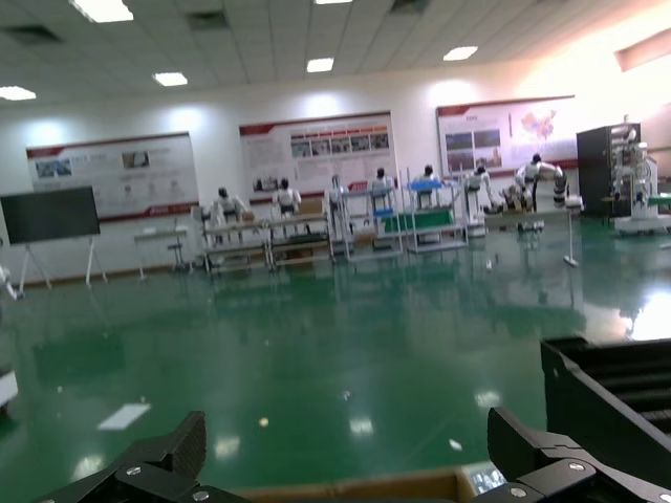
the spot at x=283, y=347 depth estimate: 338.1 centimeters.
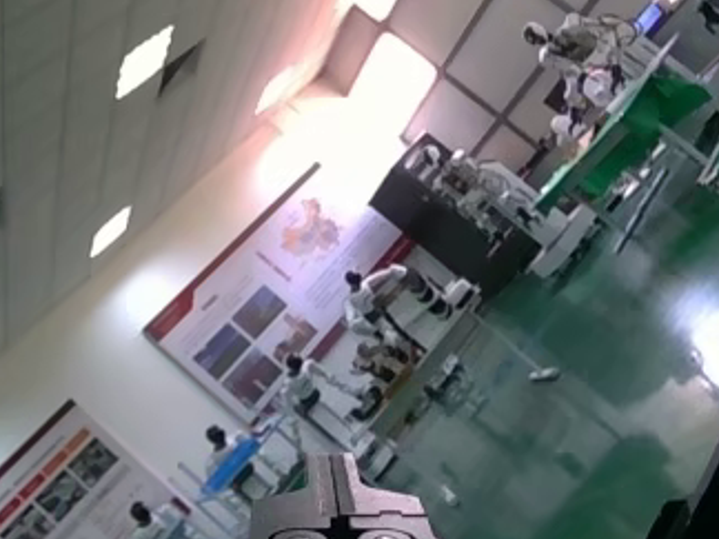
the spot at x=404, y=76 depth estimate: 956.4 centimeters.
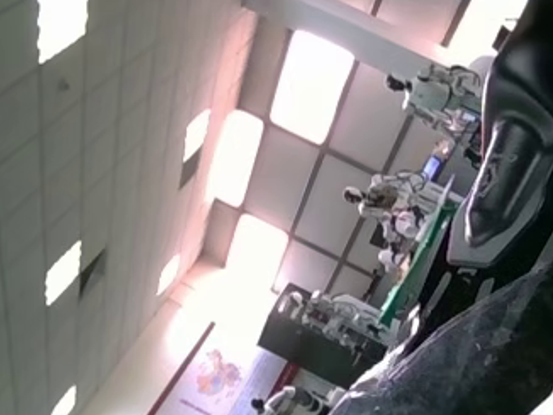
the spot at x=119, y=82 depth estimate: 585.8 centimeters.
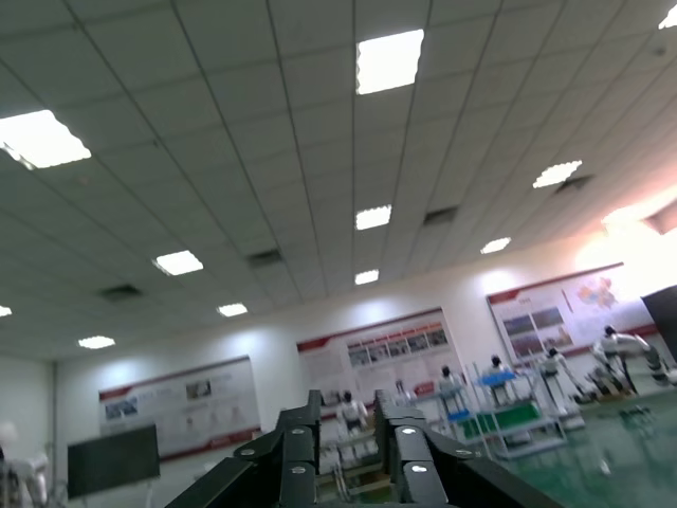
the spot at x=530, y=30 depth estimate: 305.4 centimeters.
